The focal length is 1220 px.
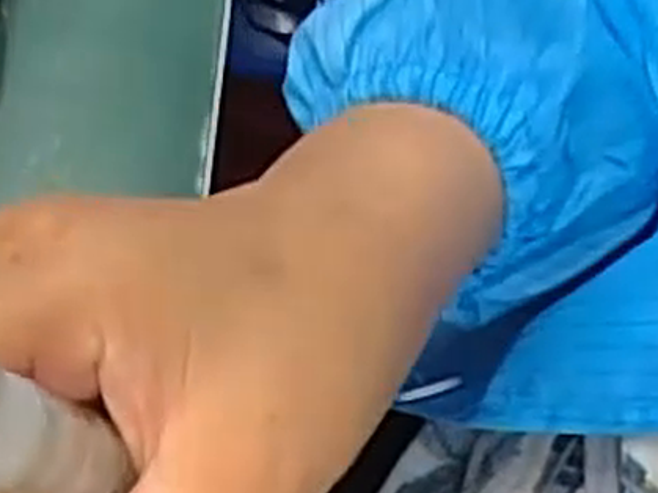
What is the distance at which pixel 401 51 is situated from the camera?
29.3 centimetres

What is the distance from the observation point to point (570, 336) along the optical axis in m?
0.29

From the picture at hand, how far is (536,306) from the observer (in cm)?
32.7

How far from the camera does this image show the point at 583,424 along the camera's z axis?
0.930ft

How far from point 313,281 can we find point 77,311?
0.05m

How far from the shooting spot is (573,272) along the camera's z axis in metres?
0.32

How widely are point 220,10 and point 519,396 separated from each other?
16.8 centimetres

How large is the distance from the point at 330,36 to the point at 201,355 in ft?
0.44

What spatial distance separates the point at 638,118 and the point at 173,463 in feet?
0.51

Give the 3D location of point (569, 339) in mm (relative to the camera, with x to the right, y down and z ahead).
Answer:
(54, 21, 291)

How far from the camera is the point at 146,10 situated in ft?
1.29

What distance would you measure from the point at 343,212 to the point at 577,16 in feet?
0.27

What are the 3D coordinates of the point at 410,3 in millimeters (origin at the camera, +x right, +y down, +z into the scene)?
(19, -59, 297)

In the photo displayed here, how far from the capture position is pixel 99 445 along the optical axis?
0.624 ft

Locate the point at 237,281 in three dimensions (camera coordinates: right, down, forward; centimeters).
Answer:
(-1.5, 0.6, 20.5)

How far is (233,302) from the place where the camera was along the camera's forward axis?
0.20 metres

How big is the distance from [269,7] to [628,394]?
50.3cm

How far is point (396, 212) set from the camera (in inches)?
9.82
